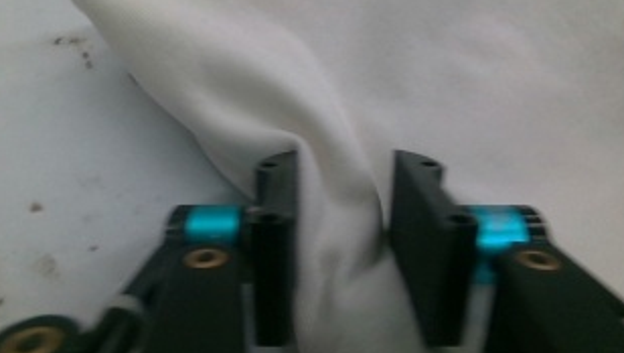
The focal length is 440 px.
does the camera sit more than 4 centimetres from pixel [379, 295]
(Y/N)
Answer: Y.
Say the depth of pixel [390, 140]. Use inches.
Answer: 4.8 inches from the camera.
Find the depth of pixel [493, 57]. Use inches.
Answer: Pixel [493, 57] sits about 6.6 inches away.
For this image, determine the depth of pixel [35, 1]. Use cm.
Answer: 13.2 centimetres, roughly.
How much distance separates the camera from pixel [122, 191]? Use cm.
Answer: I'd estimate 10.7 centimetres.
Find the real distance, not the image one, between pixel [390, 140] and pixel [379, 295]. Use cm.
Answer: Roughly 4.7 centimetres.
